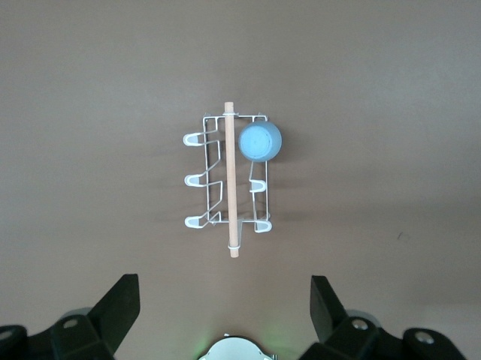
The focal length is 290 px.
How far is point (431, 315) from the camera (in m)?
0.68
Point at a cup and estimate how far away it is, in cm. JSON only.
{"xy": [259, 141], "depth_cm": 45.9}
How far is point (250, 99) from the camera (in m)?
0.60
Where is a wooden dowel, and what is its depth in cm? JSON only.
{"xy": [232, 180], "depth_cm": 46.0}
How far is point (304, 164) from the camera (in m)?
0.62
